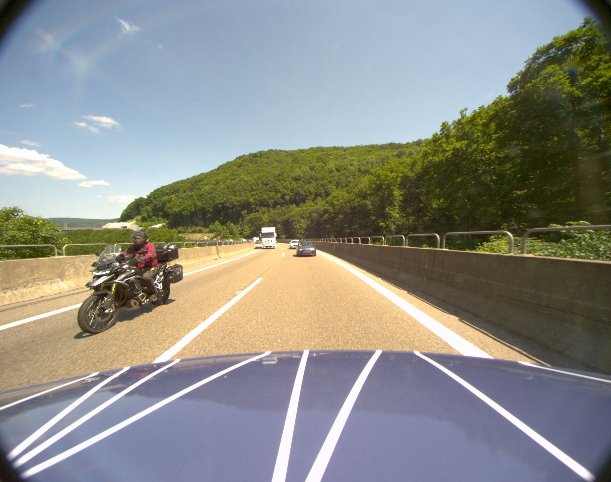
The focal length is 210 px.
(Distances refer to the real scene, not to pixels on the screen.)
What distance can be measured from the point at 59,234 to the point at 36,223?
1.82 m

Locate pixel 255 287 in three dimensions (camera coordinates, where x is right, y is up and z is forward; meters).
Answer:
(-1.84, -1.58, 7.70)

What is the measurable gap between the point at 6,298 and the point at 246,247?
97.8 feet

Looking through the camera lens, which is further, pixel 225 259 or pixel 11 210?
pixel 225 259

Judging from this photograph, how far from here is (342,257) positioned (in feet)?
53.9

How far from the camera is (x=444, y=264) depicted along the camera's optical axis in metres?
4.94

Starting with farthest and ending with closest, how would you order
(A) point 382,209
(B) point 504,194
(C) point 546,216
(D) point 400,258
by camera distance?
(A) point 382,209, (B) point 504,194, (C) point 546,216, (D) point 400,258

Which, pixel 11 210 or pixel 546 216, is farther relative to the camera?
pixel 546 216

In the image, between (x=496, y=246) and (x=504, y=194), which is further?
(x=504, y=194)

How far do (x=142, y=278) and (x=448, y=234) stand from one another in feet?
212

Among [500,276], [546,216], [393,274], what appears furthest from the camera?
[546,216]

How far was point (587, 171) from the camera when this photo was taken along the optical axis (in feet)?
67.1

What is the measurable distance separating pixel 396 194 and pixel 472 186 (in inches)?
1428

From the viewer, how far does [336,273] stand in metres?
9.95

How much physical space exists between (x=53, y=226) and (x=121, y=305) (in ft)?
40.9

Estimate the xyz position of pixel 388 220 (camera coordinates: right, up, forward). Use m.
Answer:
(27.42, 7.84, 72.22)

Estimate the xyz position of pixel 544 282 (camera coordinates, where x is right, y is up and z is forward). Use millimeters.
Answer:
(3201, -524, 2886)

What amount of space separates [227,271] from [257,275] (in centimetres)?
273

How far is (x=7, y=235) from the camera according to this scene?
9760 millimetres

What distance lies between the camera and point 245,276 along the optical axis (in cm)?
1014

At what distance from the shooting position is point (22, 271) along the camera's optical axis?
6.10 metres

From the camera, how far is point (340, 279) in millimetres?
8567

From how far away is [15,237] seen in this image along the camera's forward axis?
29.7 ft
